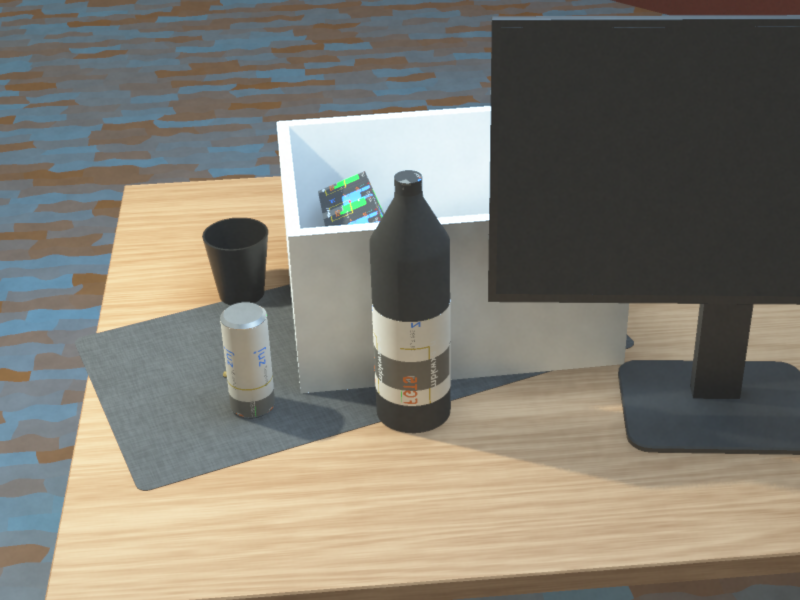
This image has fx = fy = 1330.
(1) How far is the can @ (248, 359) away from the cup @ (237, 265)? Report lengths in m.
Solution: 0.24
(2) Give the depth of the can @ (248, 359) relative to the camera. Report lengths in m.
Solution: 1.52
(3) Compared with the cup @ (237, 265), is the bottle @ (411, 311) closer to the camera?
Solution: yes
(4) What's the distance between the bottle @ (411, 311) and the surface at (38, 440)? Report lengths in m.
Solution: 1.61
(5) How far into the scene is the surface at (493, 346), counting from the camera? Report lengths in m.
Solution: 1.60
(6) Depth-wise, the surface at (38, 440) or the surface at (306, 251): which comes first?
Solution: surface at (306, 251)
